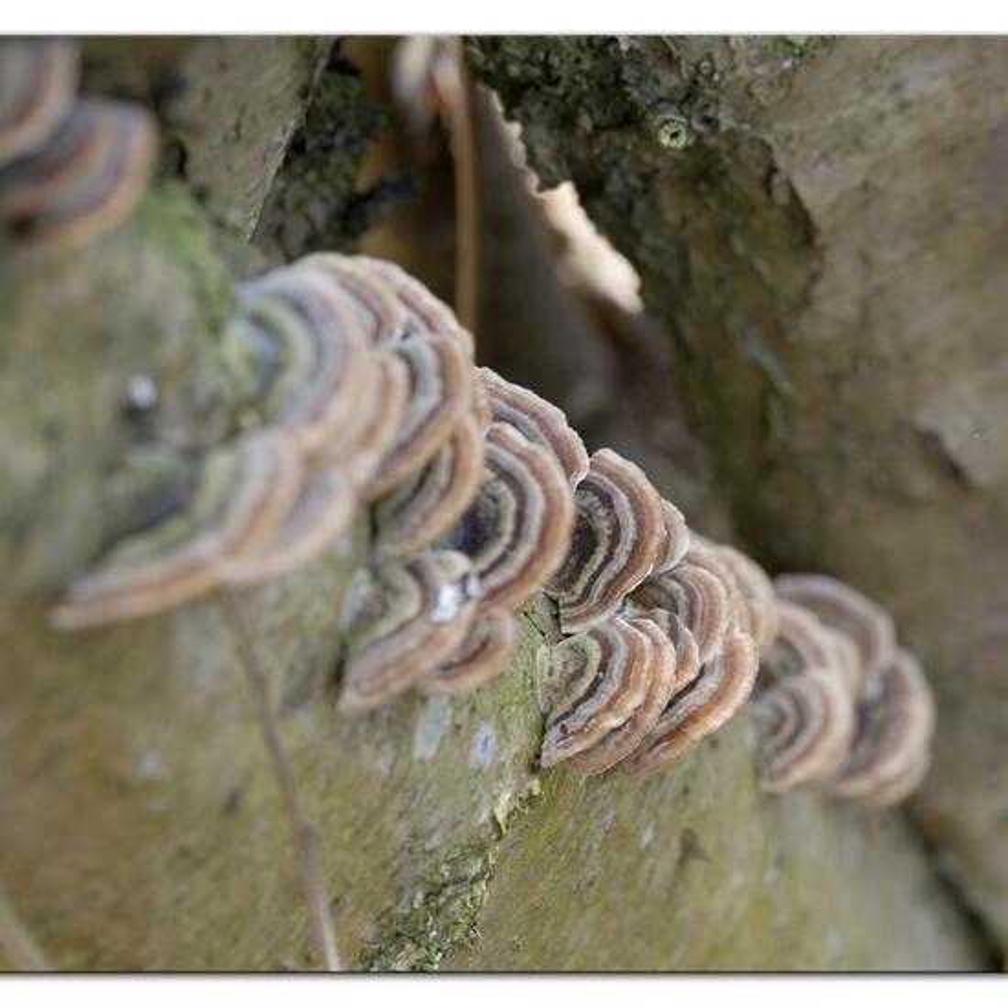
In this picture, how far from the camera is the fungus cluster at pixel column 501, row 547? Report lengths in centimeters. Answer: 34.2 cm.
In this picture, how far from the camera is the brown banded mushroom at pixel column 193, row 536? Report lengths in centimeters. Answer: 29.6 cm.
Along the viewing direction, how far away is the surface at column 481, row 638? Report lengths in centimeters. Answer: 34.0 cm.
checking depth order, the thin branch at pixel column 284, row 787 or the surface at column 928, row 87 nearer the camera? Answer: The thin branch at pixel column 284, row 787.
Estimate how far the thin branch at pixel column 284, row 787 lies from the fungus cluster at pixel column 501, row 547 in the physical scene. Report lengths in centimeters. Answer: 5.2 cm.
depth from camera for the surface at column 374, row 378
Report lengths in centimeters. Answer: 31.0 cm.
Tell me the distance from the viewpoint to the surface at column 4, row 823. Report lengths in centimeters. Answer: 31.2 cm.
